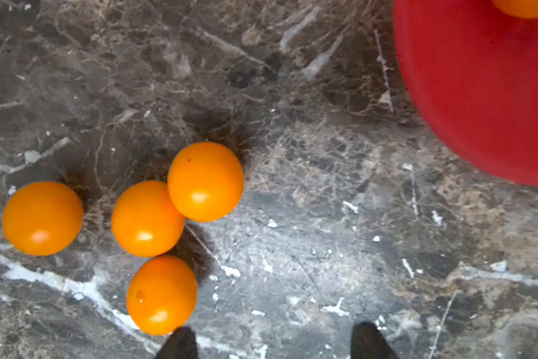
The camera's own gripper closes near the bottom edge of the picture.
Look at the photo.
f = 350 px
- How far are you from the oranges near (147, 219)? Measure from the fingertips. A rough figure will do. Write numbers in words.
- nine centimetres
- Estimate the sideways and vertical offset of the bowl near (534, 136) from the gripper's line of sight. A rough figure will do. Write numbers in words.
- nine centimetres right, four centimetres up
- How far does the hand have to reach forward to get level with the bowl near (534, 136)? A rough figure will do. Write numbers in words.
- four centimetres
